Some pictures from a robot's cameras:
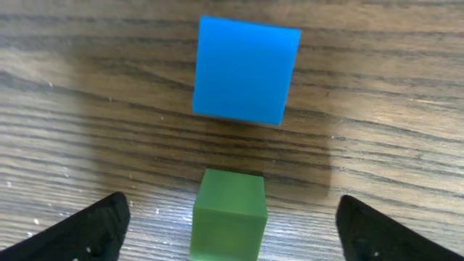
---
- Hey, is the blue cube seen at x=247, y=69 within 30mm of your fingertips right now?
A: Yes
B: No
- B: No
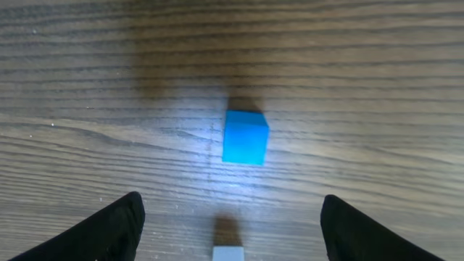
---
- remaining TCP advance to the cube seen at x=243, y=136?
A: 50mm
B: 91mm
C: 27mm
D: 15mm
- A: 50mm
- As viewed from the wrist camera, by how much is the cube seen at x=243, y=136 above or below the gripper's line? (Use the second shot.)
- 5mm up.
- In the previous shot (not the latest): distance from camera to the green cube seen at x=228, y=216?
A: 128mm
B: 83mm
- B: 83mm
